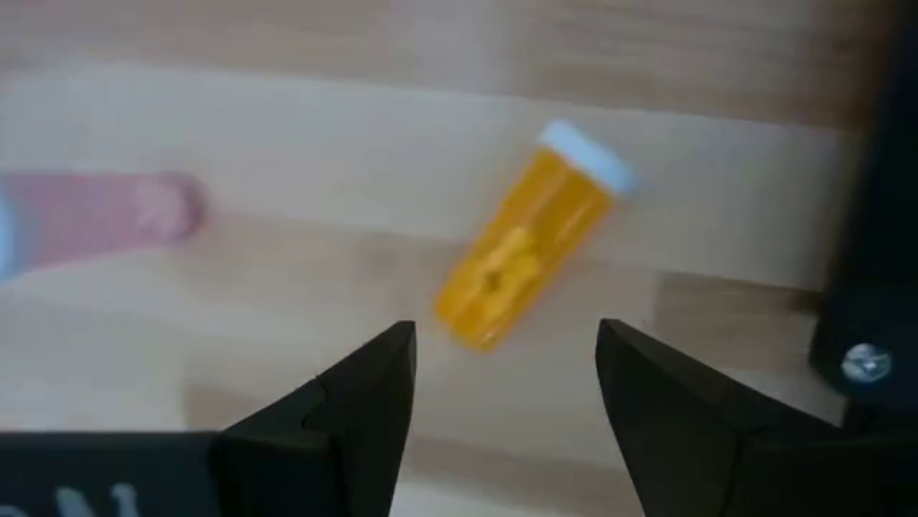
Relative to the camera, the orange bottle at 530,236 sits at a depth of 13.4 centimeters.
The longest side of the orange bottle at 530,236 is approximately 7.1 centimeters.
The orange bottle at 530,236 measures 2.5 centimeters across.
